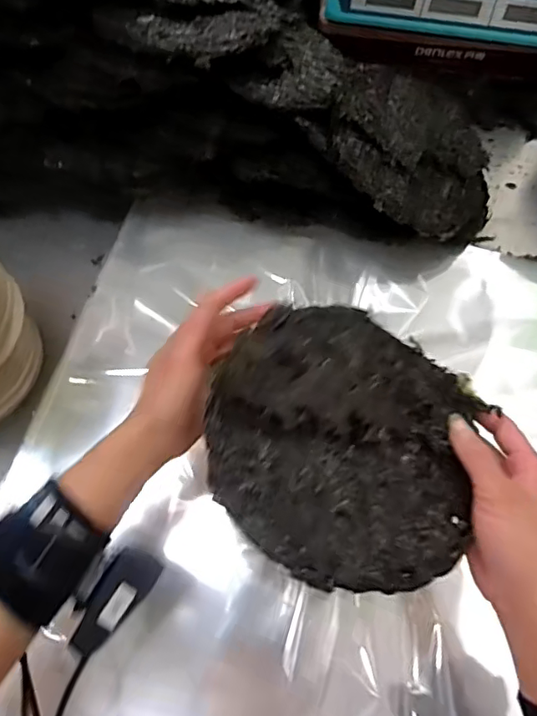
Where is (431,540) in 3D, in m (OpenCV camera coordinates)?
(0.106, 0.118, 0.377)

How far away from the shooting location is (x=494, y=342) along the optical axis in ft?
2.046

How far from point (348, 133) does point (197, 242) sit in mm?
243

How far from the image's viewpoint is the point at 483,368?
2.045 ft

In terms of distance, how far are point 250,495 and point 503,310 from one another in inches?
16.11

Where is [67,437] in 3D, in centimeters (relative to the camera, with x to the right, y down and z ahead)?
(-20.4, 7.9, 56.1)

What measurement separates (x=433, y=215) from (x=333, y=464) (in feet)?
1.042

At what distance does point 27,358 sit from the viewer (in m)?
0.561

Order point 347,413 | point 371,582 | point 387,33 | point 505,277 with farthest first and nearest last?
1. point 387,33
2. point 505,277
3. point 347,413
4. point 371,582

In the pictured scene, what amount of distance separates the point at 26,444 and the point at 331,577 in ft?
1.161

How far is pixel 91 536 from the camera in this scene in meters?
0.386

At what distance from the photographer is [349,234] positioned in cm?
63.9

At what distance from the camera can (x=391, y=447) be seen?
1.318 feet

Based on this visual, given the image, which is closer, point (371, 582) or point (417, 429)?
point (371, 582)

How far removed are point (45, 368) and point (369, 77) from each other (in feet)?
1.580

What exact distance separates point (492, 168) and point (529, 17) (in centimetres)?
18.4

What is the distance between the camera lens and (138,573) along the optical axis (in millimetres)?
388

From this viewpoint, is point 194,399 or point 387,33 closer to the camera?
point 194,399

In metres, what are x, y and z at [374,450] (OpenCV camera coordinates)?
(0.074, 0.064, 0.398)

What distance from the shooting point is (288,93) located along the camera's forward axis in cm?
55.0

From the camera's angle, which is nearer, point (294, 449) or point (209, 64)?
point (294, 449)

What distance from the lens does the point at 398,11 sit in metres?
0.669

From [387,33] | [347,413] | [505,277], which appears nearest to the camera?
[347,413]
